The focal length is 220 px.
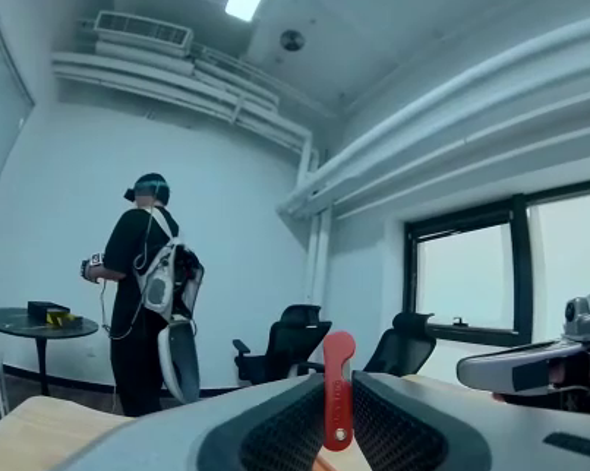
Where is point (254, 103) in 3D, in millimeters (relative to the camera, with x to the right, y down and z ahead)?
(-422, -1293, 2058)

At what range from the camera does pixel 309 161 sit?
2.383m

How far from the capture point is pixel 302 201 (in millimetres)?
2249

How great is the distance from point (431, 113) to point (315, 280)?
155.9 cm

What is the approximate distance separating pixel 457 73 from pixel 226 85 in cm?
194.7

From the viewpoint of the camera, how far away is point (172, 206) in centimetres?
196.5

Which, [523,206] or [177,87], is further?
[177,87]

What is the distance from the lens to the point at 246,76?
6.897 ft

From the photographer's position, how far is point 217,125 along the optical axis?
236.1 cm

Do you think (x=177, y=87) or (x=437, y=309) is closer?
(x=437, y=309)

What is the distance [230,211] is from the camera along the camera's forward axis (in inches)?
87.50

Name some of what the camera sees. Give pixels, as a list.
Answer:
- red utility knife (337, 395)

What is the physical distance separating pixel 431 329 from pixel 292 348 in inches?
40.50

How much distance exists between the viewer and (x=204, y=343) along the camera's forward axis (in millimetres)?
1833

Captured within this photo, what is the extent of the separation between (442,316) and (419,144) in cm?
120.3

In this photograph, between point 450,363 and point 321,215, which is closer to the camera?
point 450,363

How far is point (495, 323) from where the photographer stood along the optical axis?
3.162ft

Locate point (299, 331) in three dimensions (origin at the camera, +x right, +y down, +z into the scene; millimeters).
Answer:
(19, 653, 1425)
